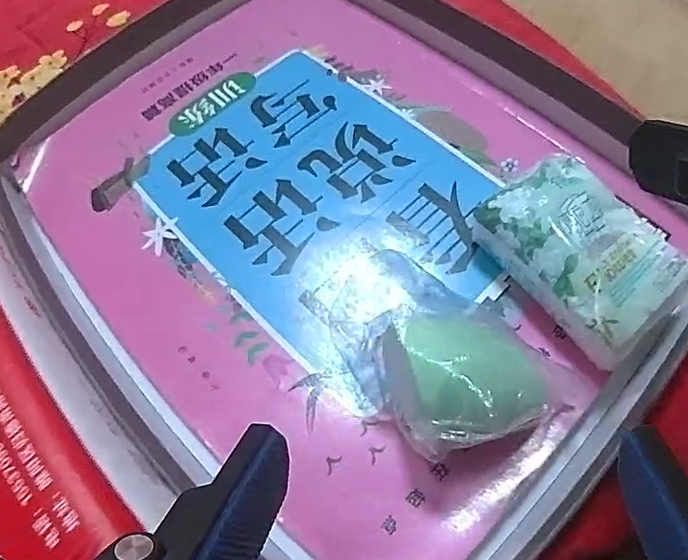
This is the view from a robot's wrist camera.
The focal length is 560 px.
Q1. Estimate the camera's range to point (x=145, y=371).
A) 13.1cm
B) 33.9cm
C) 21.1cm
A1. C

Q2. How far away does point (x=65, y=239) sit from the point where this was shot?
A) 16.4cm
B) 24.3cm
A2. B

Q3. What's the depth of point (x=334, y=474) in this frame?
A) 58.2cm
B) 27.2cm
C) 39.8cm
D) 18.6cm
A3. D

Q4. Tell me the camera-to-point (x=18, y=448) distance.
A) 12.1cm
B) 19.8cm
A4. A

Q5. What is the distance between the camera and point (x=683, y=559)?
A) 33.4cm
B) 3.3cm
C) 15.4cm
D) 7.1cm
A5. D

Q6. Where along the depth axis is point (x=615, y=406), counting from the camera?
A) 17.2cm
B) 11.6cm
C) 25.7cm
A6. A

